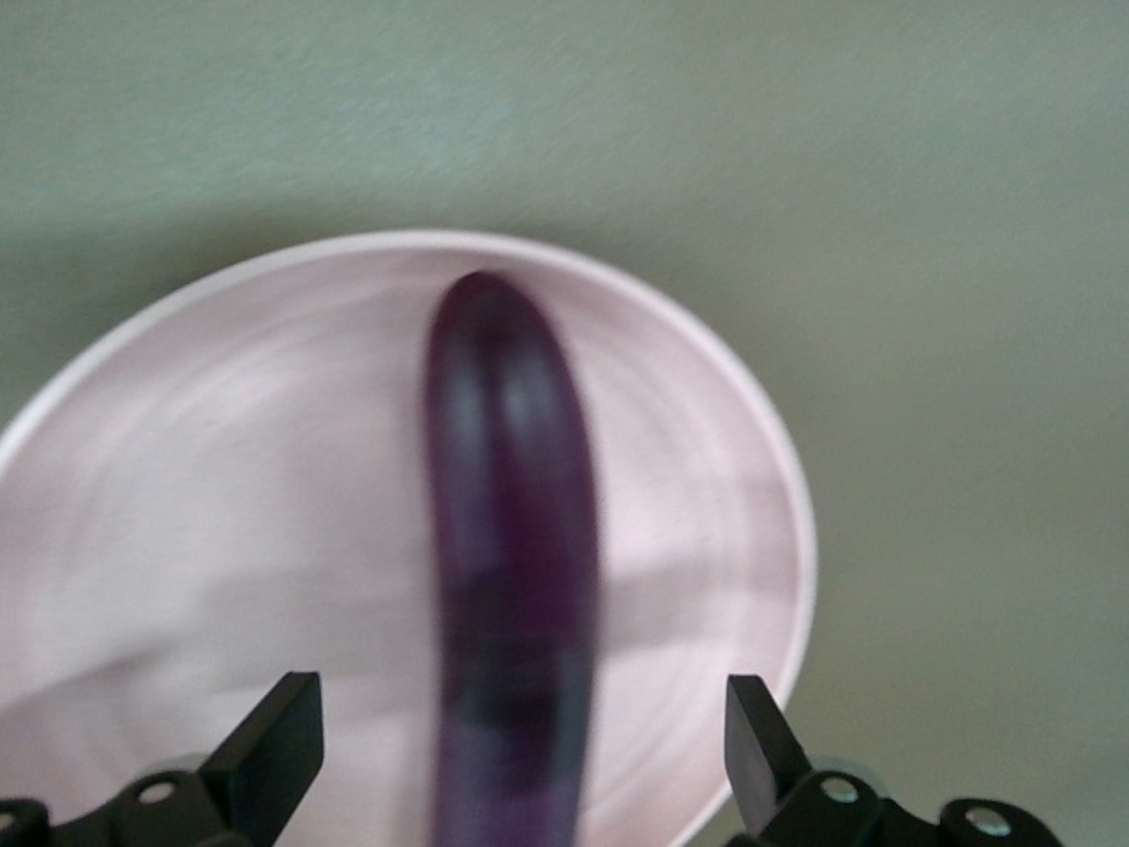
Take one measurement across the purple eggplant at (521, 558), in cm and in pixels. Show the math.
Real size ~ 3.8 cm
Endpoints: (438, 560), (597, 558)
Size in pixels = sqrt((597 - 438)**2 + (560 - 558)**2) = 159 px
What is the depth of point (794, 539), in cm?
18.4
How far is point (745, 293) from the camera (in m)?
0.19
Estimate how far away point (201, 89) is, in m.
0.14
